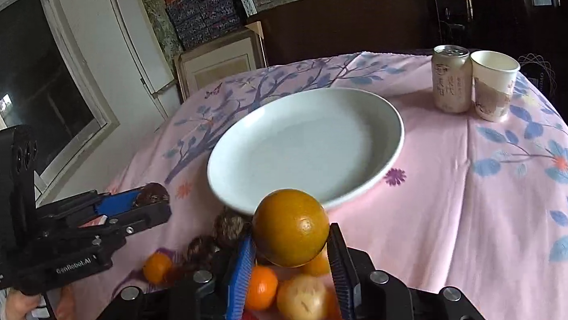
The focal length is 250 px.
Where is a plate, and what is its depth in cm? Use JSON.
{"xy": [307, 143], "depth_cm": 34.4}
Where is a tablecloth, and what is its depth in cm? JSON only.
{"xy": [492, 215], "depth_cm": 17.5}
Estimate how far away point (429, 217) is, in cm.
20.6
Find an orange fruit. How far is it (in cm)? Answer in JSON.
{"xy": [290, 225], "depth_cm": 10.6}
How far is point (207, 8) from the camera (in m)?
1.222
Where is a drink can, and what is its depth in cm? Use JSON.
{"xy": [452, 80], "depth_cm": 27.3}
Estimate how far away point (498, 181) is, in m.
0.196
